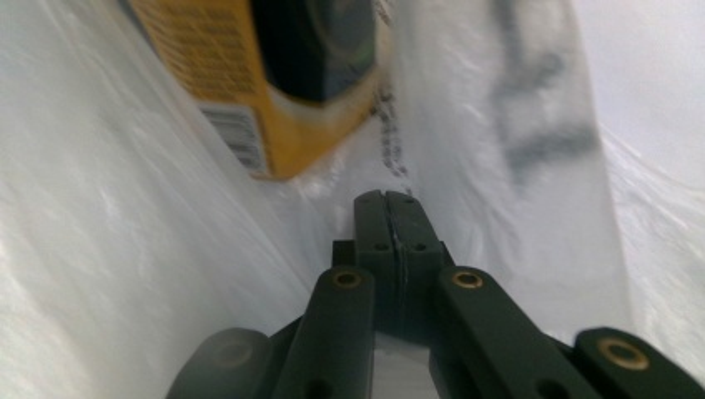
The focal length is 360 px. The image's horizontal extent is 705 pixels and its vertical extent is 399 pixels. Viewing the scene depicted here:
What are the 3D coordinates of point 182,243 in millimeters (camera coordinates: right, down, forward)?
(-47, 12, 100)

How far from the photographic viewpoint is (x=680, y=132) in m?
0.14

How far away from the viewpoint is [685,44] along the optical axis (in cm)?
14.3

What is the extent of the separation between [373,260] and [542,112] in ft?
0.30

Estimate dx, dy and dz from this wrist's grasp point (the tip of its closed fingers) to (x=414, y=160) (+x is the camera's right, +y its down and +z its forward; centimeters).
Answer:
(1.3, -2.0, 1.4)

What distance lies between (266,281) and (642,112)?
15.5 cm

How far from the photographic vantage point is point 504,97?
0.13m

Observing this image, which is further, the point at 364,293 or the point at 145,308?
the point at 145,308

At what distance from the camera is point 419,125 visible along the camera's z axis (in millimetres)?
129

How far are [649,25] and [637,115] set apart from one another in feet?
0.13

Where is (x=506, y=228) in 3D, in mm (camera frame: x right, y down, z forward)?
(50, 10, 116)

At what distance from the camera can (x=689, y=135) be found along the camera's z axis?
0.442ft

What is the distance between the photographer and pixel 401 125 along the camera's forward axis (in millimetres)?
130

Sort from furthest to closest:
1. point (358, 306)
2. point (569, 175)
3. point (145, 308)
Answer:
point (569, 175) → point (145, 308) → point (358, 306)

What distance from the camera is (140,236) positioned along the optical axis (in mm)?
99

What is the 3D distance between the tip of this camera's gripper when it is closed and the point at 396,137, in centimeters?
3.3

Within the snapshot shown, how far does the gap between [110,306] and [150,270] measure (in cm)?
1.3

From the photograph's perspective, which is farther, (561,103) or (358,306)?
(561,103)

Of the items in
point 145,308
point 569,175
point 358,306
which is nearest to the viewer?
point 358,306

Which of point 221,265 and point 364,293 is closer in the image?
point 364,293

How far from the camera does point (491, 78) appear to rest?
0.13 m

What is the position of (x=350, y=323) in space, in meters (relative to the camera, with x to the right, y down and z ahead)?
(0.000, 0.020, 0.058)

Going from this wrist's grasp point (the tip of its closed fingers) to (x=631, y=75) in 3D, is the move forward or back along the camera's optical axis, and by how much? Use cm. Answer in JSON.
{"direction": "forward", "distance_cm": 3.1}

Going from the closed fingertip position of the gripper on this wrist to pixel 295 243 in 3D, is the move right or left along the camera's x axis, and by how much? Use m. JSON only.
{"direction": "left", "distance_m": 0.026}

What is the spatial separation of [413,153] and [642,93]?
0.323ft

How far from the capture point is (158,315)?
9.4 cm
